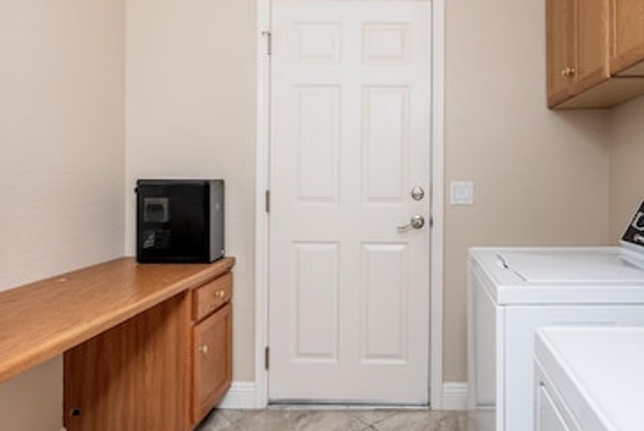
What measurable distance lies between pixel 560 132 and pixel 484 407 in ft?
4.90

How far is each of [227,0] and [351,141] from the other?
37.7 inches

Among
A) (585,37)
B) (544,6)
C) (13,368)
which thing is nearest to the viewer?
(13,368)

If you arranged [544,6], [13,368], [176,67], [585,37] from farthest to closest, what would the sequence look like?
[176,67] > [544,6] > [585,37] > [13,368]

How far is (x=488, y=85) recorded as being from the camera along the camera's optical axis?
2.30 meters

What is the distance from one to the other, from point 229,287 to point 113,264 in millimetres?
528

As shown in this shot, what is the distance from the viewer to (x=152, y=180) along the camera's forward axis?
8.08 ft

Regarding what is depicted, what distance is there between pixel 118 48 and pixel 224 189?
2.85 feet

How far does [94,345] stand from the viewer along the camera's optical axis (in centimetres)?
229

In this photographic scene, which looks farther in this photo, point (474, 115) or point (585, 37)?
point (474, 115)

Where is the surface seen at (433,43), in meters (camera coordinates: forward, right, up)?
(2.32, 0.58, 0.89)

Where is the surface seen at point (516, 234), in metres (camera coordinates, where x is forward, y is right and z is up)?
(2.35, 1.01, -0.10)

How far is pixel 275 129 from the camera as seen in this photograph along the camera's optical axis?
8.26 ft

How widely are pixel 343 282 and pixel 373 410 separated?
0.66 m

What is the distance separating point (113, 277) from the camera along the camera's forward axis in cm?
222

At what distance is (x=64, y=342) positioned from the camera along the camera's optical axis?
4.83ft

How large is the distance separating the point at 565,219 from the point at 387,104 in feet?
3.59

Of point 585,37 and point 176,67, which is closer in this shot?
point 585,37

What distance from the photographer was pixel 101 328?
1610 millimetres

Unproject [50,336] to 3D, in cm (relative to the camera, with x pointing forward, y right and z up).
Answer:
(148, -70, -31)

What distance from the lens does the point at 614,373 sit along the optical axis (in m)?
0.67

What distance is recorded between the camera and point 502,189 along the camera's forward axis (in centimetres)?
234

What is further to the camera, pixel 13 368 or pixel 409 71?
pixel 409 71
